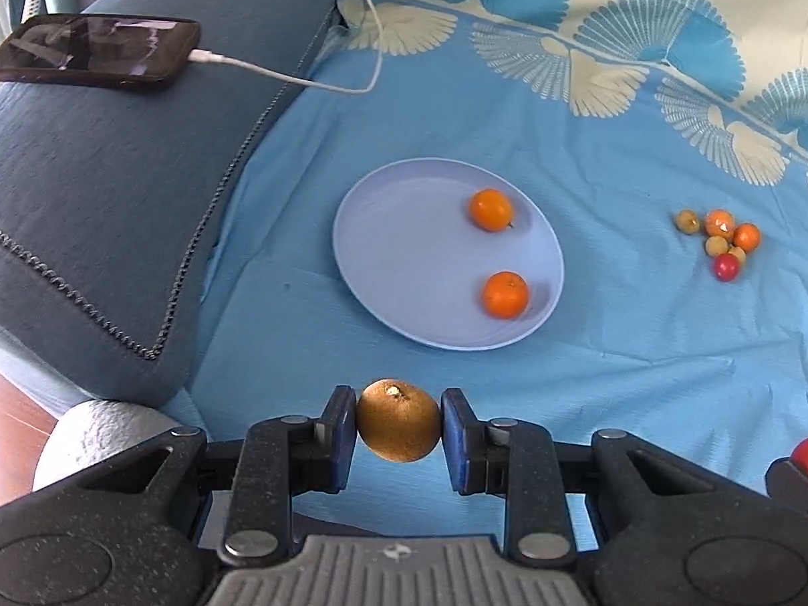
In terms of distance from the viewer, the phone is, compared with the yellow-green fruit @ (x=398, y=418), farther.
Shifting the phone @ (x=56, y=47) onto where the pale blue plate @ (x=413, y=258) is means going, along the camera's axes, 0.250 m right, 0.144 m down and 0.150 m forward.
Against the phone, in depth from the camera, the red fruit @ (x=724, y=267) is farther.
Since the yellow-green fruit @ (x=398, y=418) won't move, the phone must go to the right in the image to meet it.
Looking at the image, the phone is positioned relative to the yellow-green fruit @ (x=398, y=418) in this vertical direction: up.
